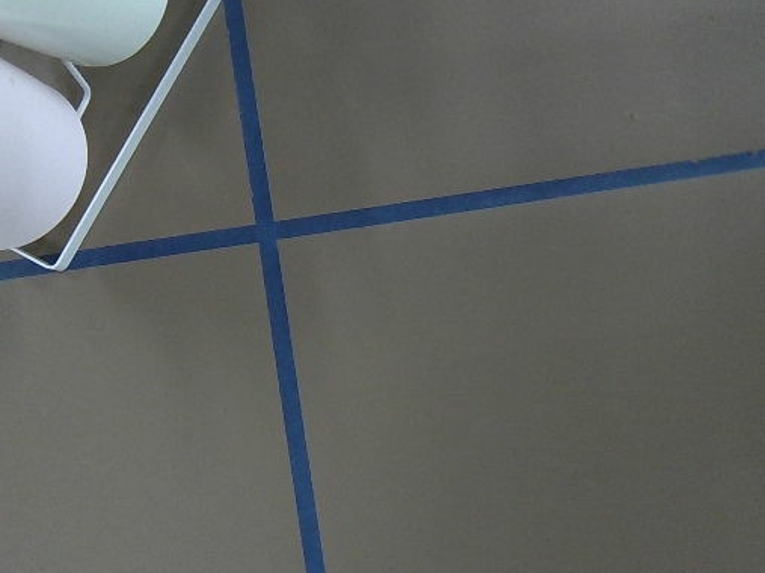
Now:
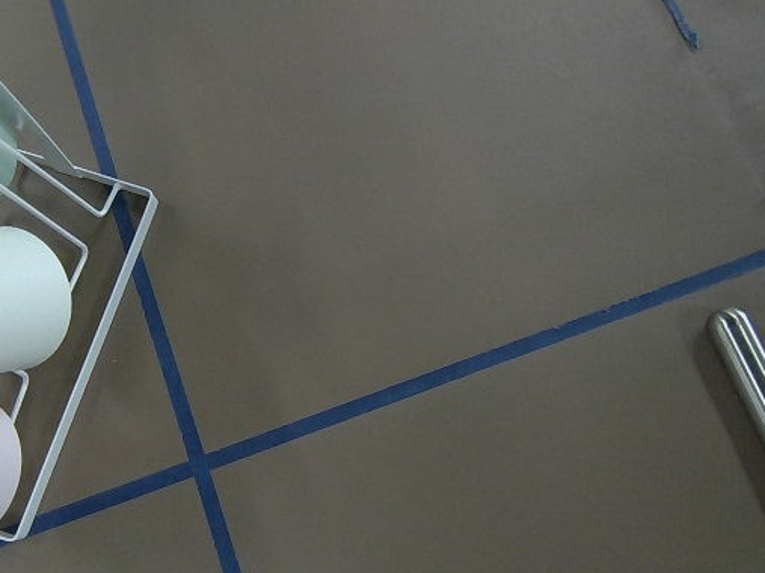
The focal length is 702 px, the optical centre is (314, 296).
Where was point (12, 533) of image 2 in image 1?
[51, 262]
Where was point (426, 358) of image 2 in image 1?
[540, 165]
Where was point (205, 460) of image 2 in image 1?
[274, 228]
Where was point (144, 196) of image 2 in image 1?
out of view
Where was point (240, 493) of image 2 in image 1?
[306, 270]
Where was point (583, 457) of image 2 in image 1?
[685, 306]
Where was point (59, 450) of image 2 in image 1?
[113, 183]
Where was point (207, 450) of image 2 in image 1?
[277, 217]
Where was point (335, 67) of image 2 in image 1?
out of view
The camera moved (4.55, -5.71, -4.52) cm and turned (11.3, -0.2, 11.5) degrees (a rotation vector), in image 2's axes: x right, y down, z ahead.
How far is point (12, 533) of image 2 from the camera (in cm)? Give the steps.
Same point in image 1: (51, 262)
Lens distortion: small
With the camera's turn undone = (51, 262) rotated by (-11.3, 0.2, -11.5) degrees = (62, 454)
Disparity in y = 454 - 533 = -79 px
Pixels from centre = 454 - 296 = 158 px
Depth = (focal length * move down - pixels from centre * move ahead) / disparity = (702 * (-5.71) - 158 * (-4.52)) / (-79) = (-4008.42 - (-714.16)) / (-79) = -3294.26 / (-79) = 41.7 cm
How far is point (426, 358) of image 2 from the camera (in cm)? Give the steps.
Same point in image 1: (540, 165)
Lens distortion: small
With the camera's turn undone = (540, 165) rotated by (-11.3, 0.2, -11.5) degrees = (521, 262)
Disparity in y = 262 - 358 = -96 px
Pixels from centre = 262 - 296 = -34 px
Depth = (focal length * move down - pixels from centre * move ahead) / disparity = (702 * (-5.71) - (-34) * (-4.52)) / (-96) = (-4008.42 - 153.68) / (-96) = -4162.1 / (-96) = 43.4 cm
